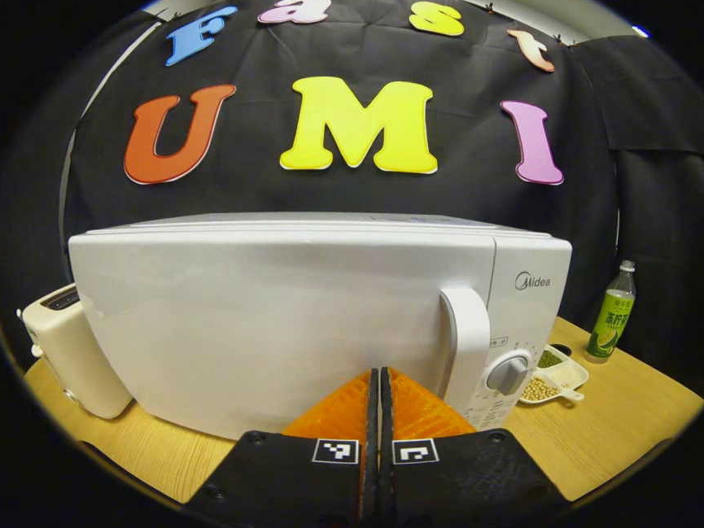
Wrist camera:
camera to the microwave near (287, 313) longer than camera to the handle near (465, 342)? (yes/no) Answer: yes
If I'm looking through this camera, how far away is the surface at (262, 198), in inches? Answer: Close to 19.9 in.
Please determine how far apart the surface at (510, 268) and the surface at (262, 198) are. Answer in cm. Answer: Looks like 49.2 cm.
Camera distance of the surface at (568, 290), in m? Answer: Maybe 0.608 m.
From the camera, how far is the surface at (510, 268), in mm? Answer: 138 mm or so.
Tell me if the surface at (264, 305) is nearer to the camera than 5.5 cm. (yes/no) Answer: no
